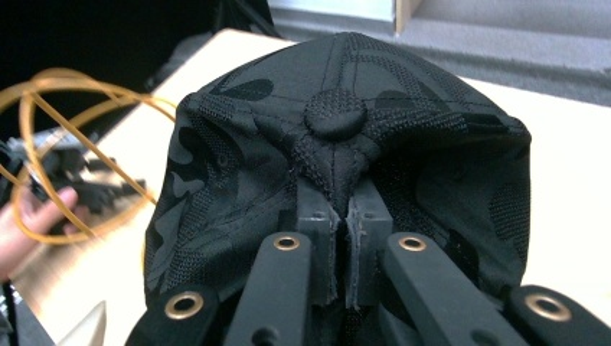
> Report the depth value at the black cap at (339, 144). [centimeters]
9.2 centimeters
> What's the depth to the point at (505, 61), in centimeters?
127.4 centimeters
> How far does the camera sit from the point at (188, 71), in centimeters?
65.7 centimeters
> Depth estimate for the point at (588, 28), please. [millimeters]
1275 millimeters
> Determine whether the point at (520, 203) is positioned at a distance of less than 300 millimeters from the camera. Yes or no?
Yes
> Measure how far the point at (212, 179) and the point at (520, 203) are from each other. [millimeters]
124 millimeters
